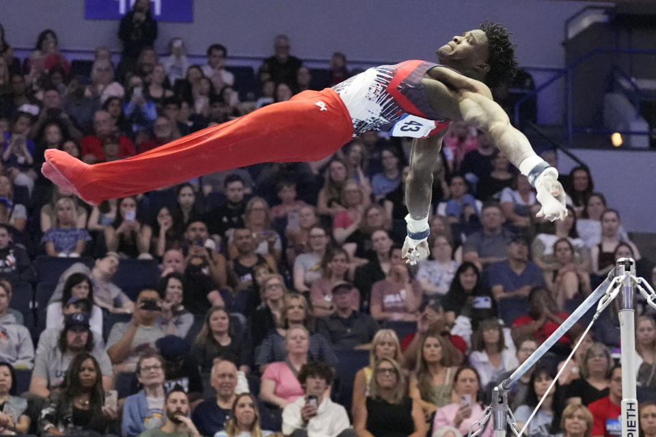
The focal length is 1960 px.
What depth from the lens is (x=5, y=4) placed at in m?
22.0

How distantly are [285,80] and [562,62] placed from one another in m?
4.38

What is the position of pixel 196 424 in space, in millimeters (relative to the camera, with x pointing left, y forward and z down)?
(852, 12716, 1334)

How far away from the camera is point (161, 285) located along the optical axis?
14.2 meters

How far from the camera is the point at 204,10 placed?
23.0 m

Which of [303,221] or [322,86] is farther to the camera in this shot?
[322,86]

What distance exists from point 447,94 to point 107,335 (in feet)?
20.9

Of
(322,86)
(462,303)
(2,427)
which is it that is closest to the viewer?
(2,427)

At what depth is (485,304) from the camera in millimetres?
15006

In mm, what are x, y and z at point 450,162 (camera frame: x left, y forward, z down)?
(-1185, 18973, -545)

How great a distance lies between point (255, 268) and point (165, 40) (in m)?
7.94

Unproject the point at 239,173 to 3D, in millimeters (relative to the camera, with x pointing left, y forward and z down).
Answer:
(788, 17482, -399)

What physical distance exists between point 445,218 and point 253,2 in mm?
7597

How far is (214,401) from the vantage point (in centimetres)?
1290

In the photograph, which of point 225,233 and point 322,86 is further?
point 322,86

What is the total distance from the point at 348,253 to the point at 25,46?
291 inches

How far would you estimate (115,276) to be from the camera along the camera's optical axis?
15.1m

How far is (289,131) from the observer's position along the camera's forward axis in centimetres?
813

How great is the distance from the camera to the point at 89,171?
8.10 meters

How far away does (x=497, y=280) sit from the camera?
51.9 feet

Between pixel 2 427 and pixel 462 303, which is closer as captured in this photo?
pixel 2 427

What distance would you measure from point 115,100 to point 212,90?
146 cm

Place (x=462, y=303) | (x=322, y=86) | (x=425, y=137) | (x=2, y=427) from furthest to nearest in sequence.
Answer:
(x=322, y=86), (x=462, y=303), (x=2, y=427), (x=425, y=137)
